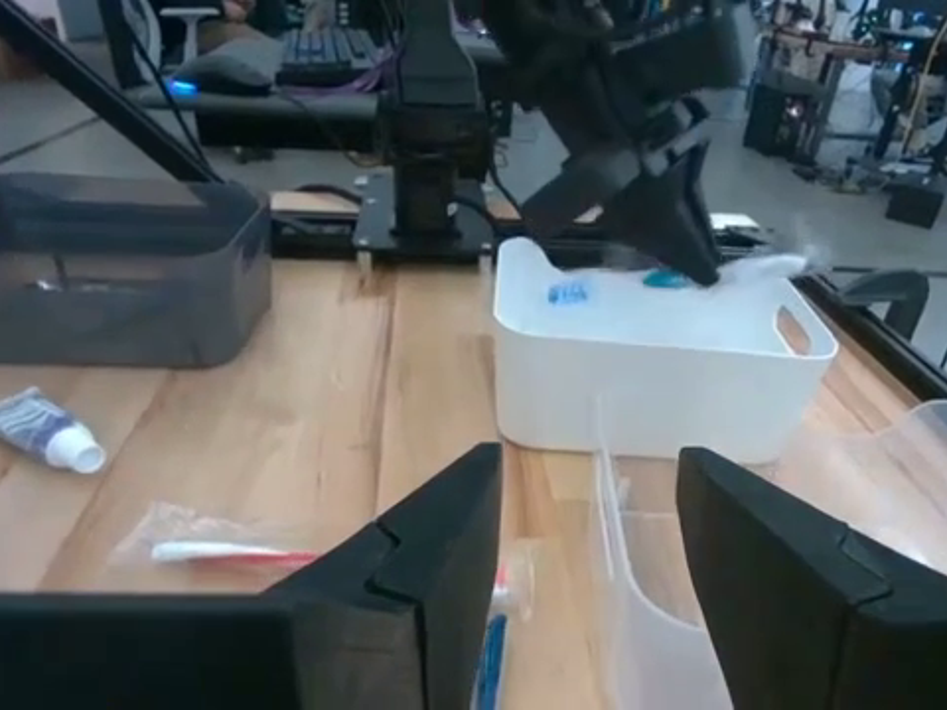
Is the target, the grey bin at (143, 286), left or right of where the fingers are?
Looks like left.
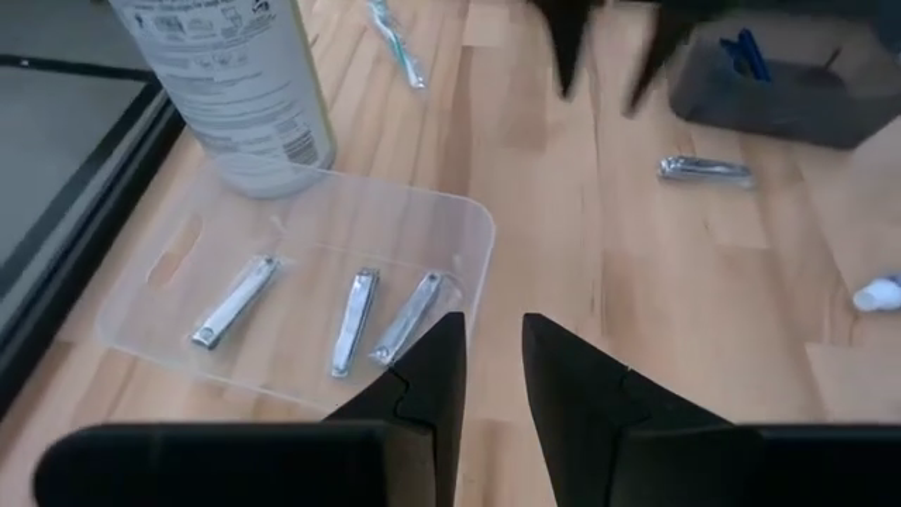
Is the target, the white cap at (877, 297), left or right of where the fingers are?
Looks like right.
